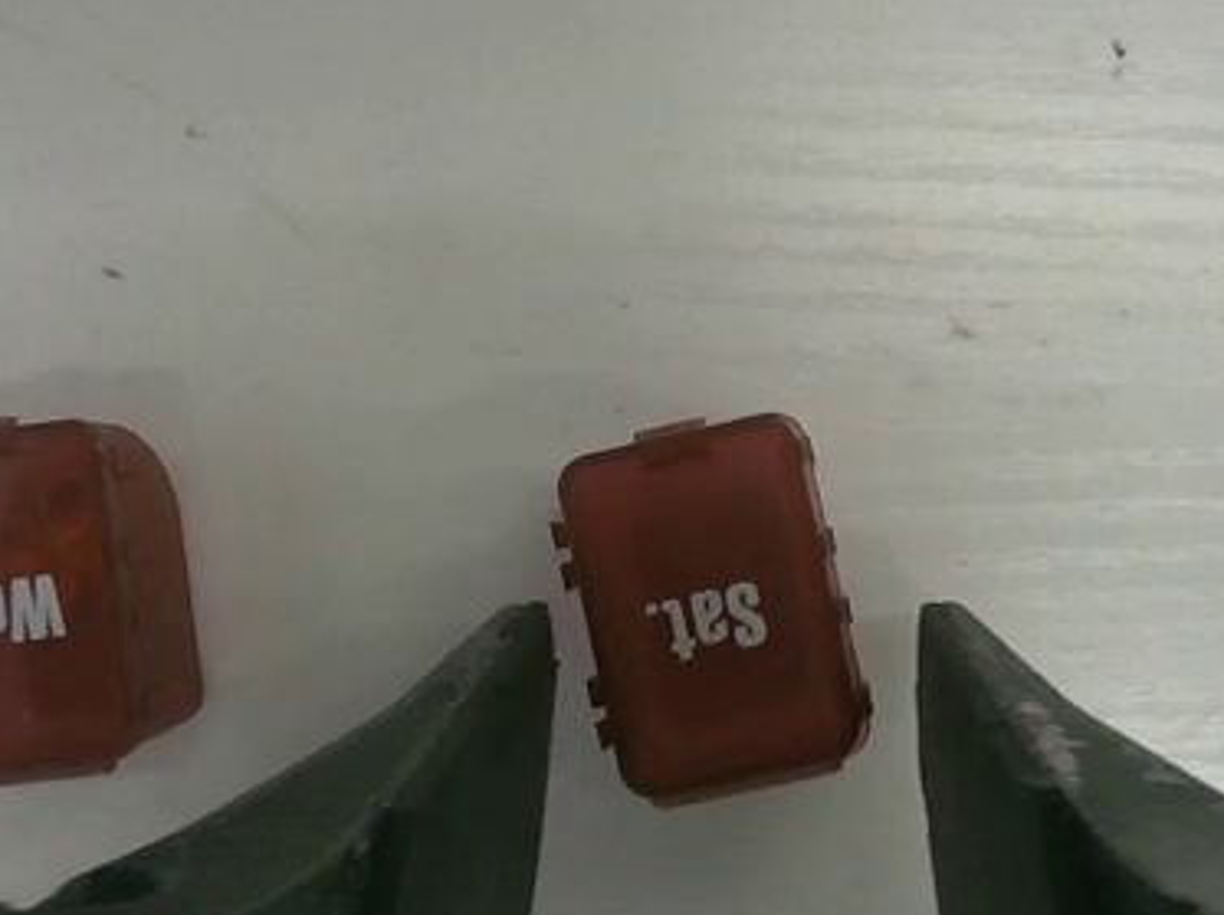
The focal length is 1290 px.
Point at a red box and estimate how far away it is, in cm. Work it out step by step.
Position in the image: (700, 539)
Opposite edges: (668, 430), (750, 785)
Apparent size = √((750 − 668)² + (785 − 430)²) = 364 px
True size ≈ 3.9 cm
Distance = focal length × true size ÷ apparent size = 1290 × 3.9 ÷ 364 = 13.8 cm
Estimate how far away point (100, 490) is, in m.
0.139
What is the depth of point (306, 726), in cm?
16.0
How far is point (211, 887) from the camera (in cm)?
7.2
